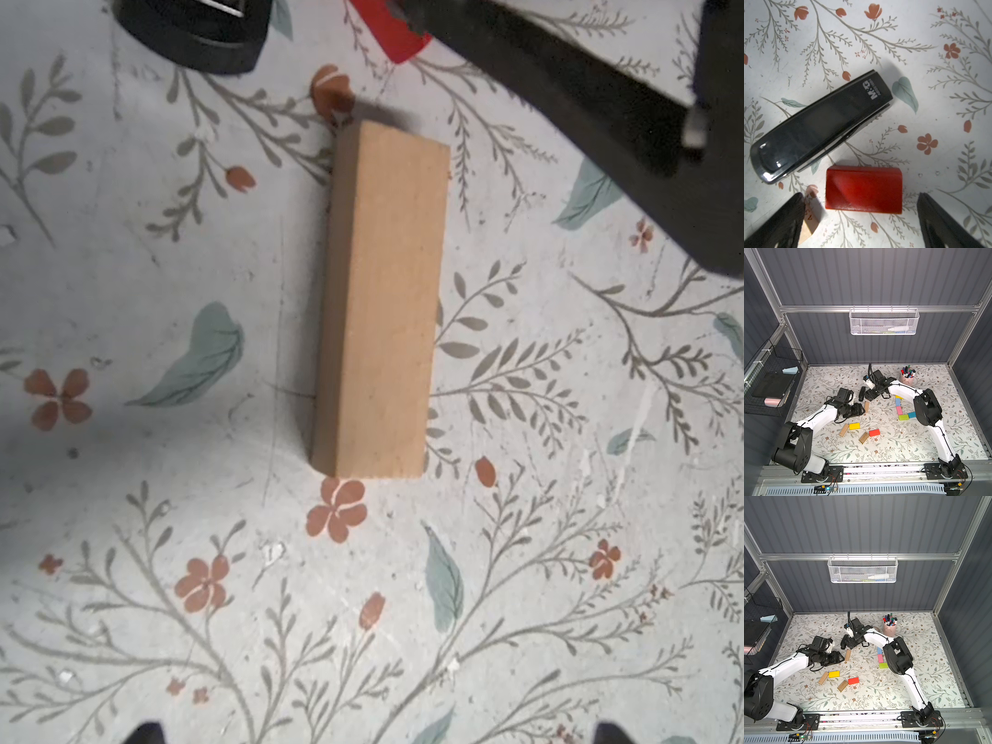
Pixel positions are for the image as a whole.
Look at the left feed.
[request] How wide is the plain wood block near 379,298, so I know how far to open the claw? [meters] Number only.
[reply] 0.028
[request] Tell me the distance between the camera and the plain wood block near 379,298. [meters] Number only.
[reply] 0.140
